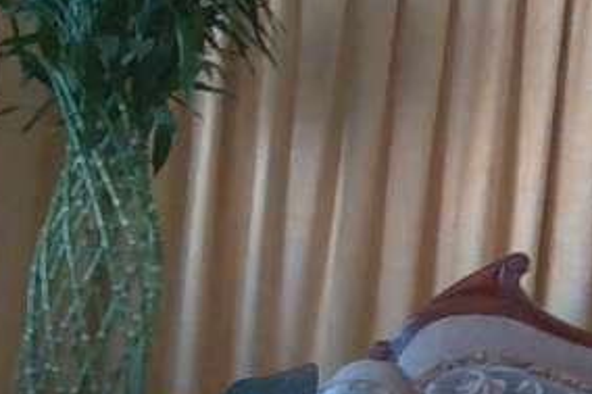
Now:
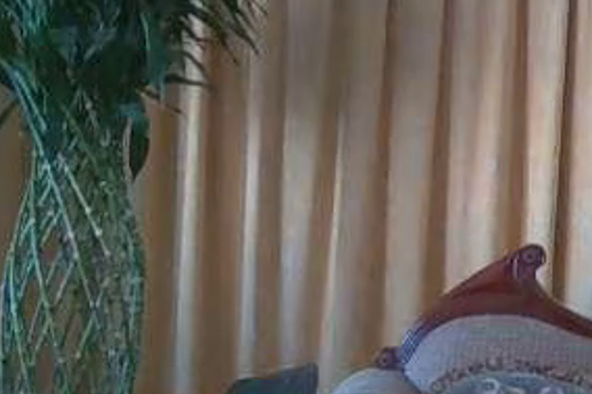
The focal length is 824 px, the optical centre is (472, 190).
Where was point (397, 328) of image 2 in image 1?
[389, 324]
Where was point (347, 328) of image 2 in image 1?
[341, 324]
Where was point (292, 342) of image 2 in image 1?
[290, 334]
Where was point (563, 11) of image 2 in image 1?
[557, 40]
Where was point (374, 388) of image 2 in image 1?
[370, 375]
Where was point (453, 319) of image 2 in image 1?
[443, 318]
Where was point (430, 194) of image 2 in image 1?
[425, 203]
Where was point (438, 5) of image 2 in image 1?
[442, 28]
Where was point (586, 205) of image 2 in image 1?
[569, 220]
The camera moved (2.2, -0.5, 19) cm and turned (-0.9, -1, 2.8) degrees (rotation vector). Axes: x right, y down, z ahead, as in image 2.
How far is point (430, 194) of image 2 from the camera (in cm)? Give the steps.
Same point in image 1: (425, 203)
Lens distortion: small
Without the rotation = (425, 203) rotated by (0.9, 1, -2.8) degrees = (440, 192)
Shift in x = 440 − 430 = 10 px
Pixels from centre = 440 − 472 = -32 px
Depth = (focal length × move right − pixels from centre × move ahead) ÷ shift = (824 × 2.2 − (-32) × 19) ÷ 10 = (1812.8 − (-608)) ÷ 10 = 2420.8 ÷ 10 = 242.1 cm
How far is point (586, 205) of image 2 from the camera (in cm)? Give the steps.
Same point in image 1: (569, 220)
Lens distortion: small
Without the rotation = (569, 220) rotated by (0.9, 1, -2.8) degrees = (585, 202)
Shift in y = 202 − 205 = -3 px, too small to triangulate
Depth ≈ 237.4 cm
